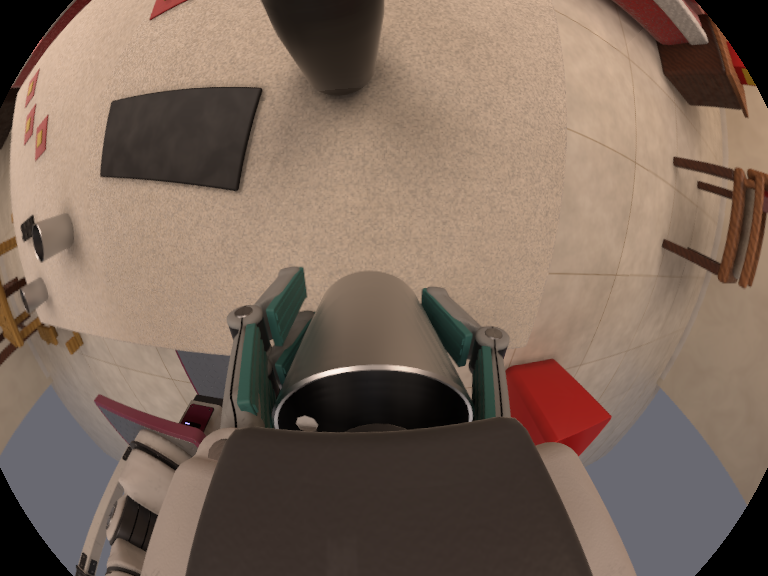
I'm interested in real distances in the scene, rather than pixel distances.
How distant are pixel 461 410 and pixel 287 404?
0.07m

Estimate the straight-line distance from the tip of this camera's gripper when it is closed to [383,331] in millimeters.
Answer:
55

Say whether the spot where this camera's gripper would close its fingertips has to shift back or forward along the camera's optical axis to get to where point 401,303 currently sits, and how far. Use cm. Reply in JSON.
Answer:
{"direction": "back", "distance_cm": 2.9}

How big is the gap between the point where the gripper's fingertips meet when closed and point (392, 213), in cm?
20.9

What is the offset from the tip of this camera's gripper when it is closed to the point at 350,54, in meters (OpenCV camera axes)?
(-0.019, -0.199, 0.010)

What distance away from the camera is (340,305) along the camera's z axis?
0.10 metres

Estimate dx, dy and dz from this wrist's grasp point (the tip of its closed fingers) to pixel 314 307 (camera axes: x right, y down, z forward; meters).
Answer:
(-0.092, 0.014, 0.225)

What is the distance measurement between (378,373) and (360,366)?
8.9cm

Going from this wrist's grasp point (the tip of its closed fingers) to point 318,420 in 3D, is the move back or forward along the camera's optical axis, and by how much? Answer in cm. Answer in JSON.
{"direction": "back", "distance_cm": 2.9}

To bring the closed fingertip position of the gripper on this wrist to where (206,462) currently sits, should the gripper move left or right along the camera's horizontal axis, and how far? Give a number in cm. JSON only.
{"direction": "left", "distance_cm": 2.6}

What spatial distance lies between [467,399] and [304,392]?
70 mm

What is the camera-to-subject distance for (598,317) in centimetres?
105.1

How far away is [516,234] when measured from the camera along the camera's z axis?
33.3cm

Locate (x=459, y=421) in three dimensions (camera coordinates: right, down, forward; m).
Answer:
(0.029, 0.051, 0.085)

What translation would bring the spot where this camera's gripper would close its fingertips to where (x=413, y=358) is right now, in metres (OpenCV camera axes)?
(0.016, 0.005, -0.064)

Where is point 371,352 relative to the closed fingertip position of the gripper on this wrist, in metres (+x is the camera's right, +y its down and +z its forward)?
(0.004, 0.003, -0.065)

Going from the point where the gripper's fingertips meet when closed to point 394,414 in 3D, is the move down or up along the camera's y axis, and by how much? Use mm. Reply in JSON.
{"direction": "down", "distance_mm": 50}

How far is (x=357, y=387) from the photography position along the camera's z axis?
13.4cm

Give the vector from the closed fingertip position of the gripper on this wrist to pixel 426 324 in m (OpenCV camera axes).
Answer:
(0.024, 0.000, -0.034)

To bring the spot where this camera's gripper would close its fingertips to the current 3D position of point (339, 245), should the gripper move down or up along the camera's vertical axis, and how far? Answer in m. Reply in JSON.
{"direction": "up", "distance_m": 0.069}
